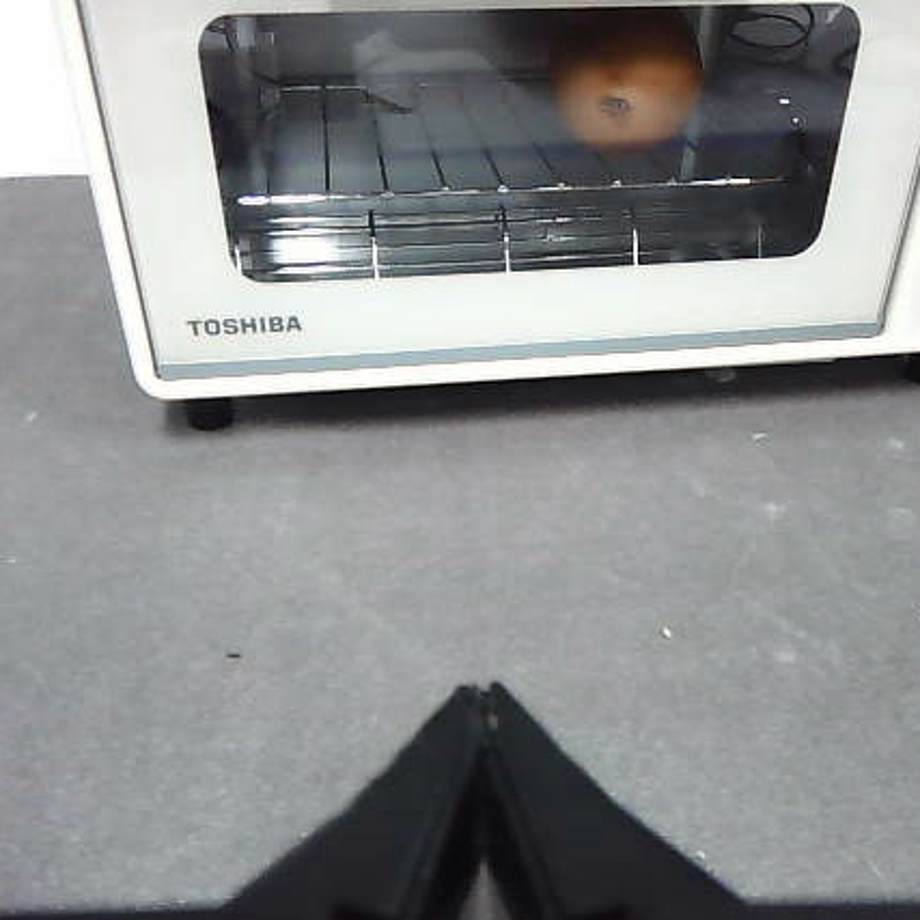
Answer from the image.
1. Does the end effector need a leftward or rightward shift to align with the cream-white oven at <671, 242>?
Right.
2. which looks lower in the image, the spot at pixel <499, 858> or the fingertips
The spot at pixel <499, 858>.
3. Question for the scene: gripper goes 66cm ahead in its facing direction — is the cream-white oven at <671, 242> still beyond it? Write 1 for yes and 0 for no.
0
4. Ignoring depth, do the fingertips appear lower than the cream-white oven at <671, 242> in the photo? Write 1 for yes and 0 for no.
1.
